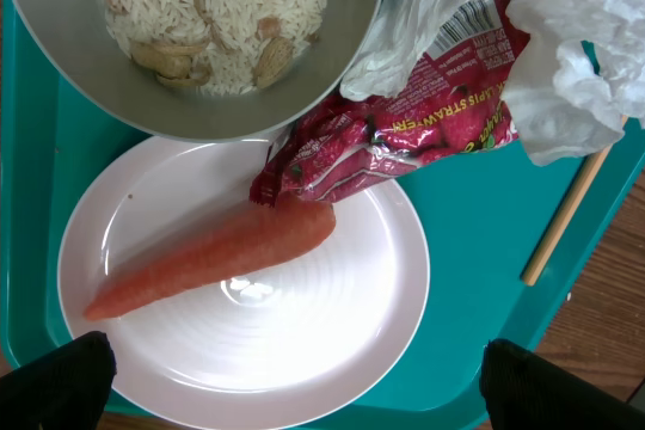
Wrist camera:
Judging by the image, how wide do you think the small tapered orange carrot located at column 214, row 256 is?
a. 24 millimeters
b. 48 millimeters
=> a. 24 millimeters
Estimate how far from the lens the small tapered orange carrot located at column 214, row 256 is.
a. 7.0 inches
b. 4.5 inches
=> a. 7.0 inches
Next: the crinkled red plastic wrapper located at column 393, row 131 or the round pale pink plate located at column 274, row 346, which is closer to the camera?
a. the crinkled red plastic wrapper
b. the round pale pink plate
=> a. the crinkled red plastic wrapper
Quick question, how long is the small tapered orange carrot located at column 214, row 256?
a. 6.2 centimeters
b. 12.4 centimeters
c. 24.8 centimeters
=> b. 12.4 centimeters
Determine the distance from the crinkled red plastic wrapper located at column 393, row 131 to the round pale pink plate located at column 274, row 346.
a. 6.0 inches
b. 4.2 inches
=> a. 6.0 inches
